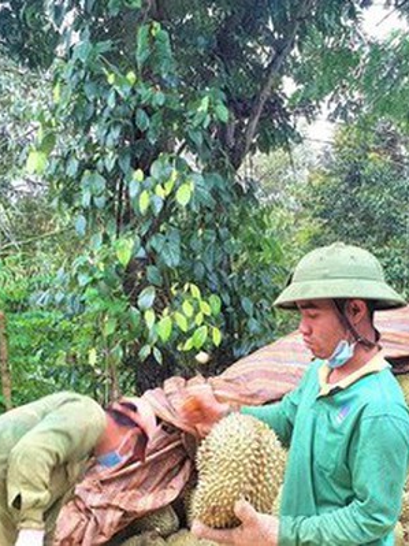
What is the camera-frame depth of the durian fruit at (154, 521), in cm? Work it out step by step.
Edges: (135, 534), (178, 514)
Physical size across the line of sight ~ 16.8 cm
Size in the image = sqrt((178 - 135)**2 + (534 - 514)**2) = 47 px
Focal length ~ 700 px
Depth = focal length * physical size / size in the image = 700 * 16.8 / 47 = 250.2 cm
